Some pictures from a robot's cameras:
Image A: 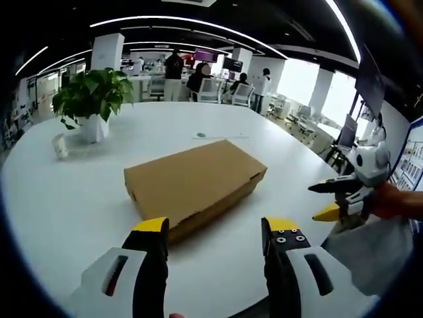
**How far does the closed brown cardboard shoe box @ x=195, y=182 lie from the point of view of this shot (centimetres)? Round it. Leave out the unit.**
26

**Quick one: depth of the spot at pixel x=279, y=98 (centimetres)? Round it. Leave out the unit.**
435

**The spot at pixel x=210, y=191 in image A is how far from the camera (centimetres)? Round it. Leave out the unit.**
25

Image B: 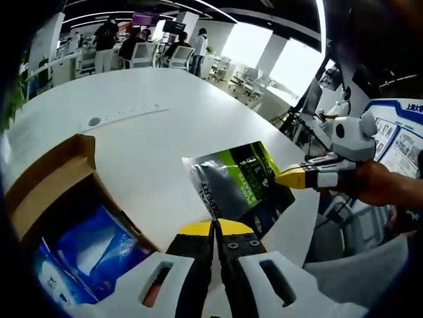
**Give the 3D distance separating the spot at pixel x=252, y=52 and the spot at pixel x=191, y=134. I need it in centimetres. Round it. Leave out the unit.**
524

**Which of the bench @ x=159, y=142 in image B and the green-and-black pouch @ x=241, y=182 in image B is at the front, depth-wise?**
green-and-black pouch

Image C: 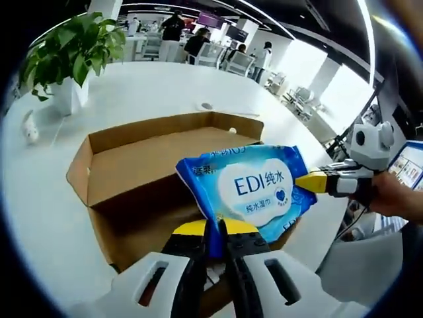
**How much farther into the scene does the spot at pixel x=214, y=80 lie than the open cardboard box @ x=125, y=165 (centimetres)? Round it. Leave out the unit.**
53

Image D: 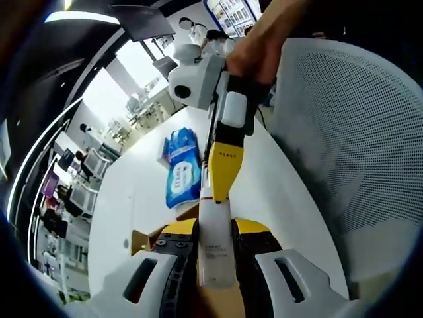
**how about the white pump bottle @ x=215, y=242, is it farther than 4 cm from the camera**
Yes

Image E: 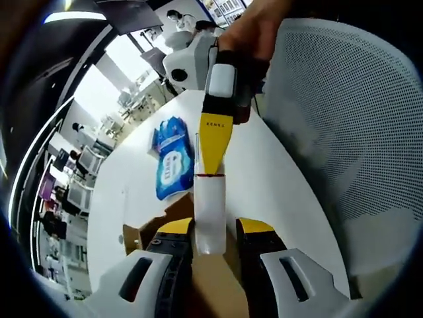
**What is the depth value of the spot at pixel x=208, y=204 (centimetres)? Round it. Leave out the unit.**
11

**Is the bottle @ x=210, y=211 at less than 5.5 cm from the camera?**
No

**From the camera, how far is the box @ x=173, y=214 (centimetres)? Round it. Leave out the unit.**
24

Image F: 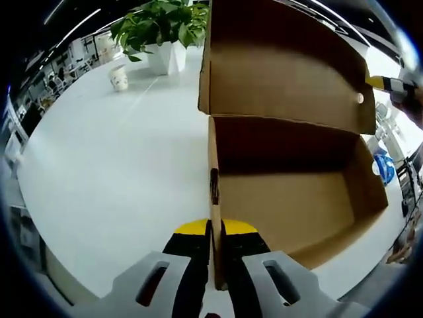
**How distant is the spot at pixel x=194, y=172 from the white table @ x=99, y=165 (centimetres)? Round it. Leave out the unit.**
19

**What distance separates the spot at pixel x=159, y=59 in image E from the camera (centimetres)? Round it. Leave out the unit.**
73

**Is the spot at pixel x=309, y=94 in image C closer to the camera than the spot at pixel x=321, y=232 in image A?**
No

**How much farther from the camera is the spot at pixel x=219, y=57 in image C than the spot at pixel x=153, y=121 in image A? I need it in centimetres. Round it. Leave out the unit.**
159

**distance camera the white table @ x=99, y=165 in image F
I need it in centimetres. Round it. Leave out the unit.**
20

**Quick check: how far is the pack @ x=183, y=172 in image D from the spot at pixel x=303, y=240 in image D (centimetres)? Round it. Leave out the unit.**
35

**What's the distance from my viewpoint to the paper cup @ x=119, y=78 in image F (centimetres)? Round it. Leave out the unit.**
31

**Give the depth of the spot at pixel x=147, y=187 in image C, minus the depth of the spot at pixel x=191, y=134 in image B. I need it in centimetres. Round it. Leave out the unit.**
-22

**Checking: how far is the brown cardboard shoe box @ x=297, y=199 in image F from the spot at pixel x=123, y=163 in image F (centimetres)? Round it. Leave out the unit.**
29

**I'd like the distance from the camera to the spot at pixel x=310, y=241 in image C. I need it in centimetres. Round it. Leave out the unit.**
25

